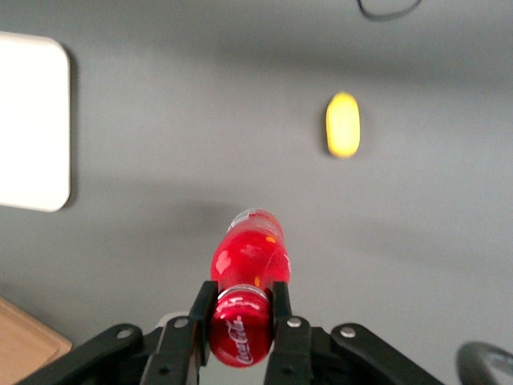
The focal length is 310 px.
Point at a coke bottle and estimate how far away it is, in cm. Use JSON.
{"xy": [250, 260], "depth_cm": 16.9}
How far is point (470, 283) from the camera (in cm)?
50.7
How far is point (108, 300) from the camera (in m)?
0.55
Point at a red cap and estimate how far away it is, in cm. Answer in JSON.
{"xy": [241, 325], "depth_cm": 12.1}
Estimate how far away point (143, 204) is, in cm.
51.0
